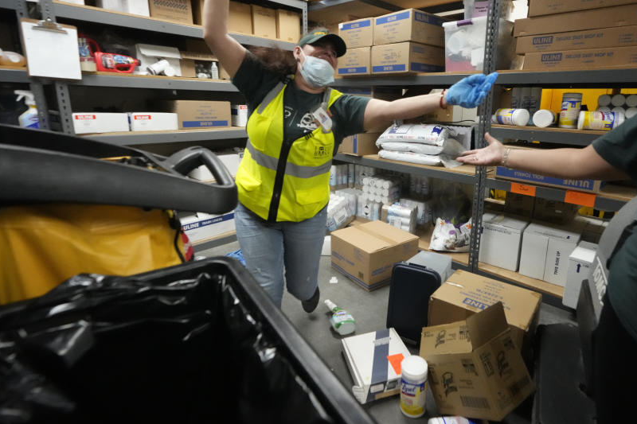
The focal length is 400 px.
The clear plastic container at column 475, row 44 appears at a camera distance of 206 centimeters.
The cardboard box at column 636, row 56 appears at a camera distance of 161 centimeters.
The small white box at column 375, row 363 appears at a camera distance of 150 centimeters.
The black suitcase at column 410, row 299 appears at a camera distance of 170 centimeters.
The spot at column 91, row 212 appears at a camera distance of 67 centimeters.
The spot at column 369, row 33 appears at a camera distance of 241 centimeters.
